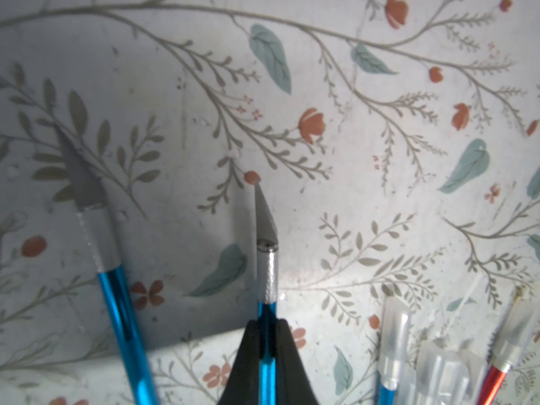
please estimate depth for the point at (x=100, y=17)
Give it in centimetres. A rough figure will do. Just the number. 6
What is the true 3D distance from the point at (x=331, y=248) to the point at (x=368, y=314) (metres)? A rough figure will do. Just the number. 0.04
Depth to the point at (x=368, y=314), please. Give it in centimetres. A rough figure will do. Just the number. 12
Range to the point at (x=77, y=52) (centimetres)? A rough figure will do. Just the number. 6
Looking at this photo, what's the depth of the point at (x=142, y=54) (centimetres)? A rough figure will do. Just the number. 7
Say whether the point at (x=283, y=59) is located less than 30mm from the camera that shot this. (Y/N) N
